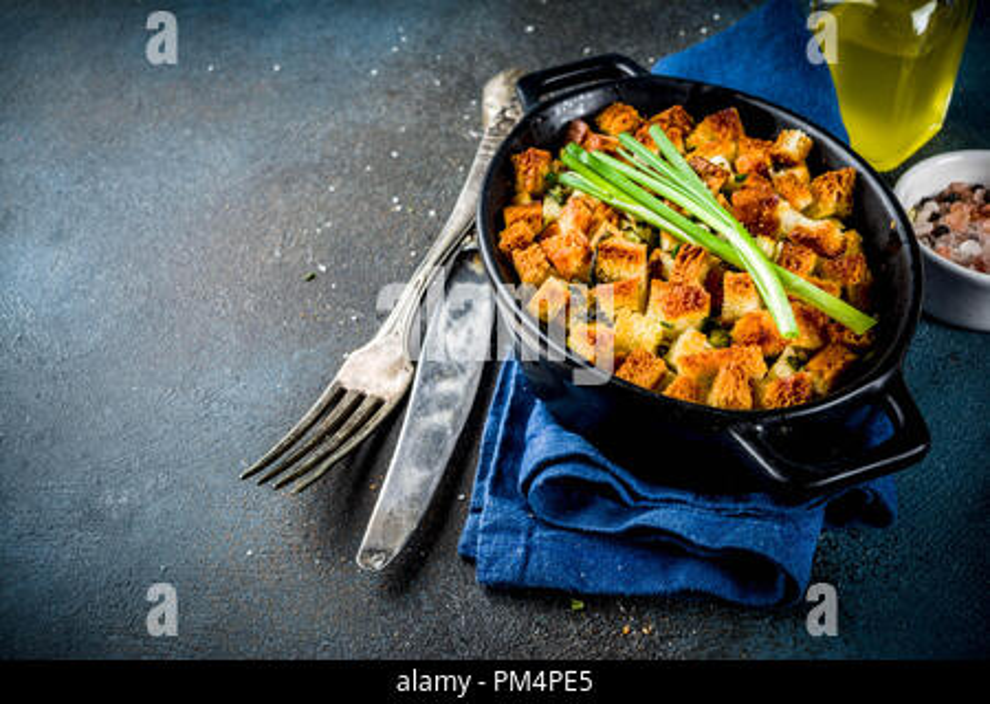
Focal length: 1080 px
### would the black cast iron pan be more than 4in across
(yes/no)
Yes

### The black cast iron pan is how far from the camera? (Unit: inches) Leave out the unit.
15.4

### distance from the pan handle at (852, 463) to the black cast iron pan at (685, 425)? (Unit: inches) Leave out the unit.
2.4

